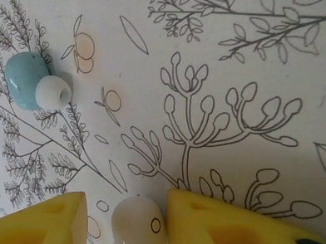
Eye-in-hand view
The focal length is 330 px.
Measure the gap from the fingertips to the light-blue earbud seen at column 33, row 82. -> 5.2 centimeters
